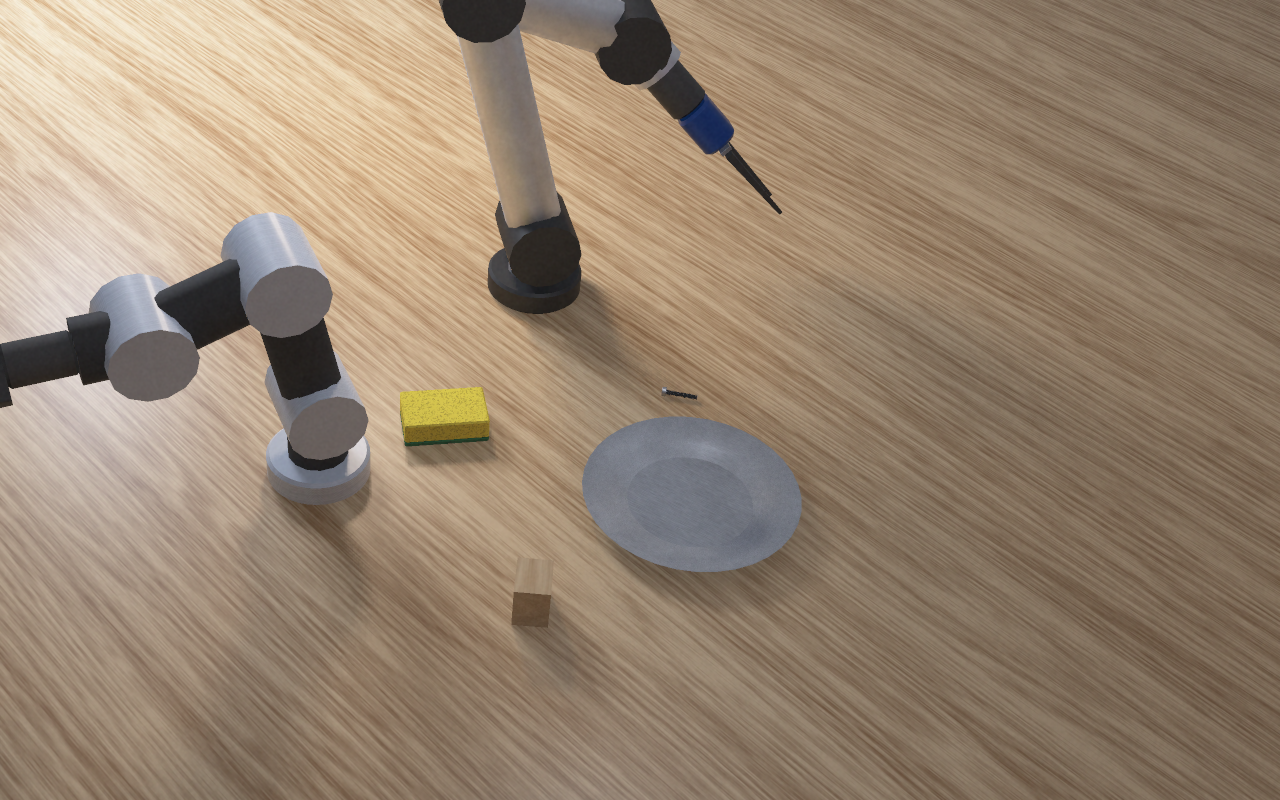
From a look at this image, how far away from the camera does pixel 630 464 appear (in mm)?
1904

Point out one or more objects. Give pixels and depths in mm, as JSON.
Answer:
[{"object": "block", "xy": [532, 592], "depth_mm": 1666}, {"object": "sponge", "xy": [444, 416], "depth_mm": 1897}]

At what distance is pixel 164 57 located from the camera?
2.545 meters

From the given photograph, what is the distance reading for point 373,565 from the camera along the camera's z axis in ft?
5.722

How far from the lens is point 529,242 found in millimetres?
2052

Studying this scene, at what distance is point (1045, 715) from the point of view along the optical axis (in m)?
1.681

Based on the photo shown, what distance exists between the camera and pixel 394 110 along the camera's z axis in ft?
8.184

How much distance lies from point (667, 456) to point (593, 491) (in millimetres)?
128

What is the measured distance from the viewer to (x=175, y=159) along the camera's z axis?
2.321 m

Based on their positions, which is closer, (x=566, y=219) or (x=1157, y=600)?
(x=1157, y=600)

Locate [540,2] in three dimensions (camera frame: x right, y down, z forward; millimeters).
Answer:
(-122, -489, 1878)

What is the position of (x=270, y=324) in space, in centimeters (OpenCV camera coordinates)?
(-39.0, -8.0, 161.2)

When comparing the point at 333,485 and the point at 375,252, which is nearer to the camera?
the point at 333,485

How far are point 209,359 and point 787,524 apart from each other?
30.60 inches

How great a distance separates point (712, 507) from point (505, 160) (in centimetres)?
52.7

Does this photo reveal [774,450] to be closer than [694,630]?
No

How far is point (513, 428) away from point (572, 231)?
303mm

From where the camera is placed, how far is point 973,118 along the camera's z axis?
267.6 centimetres
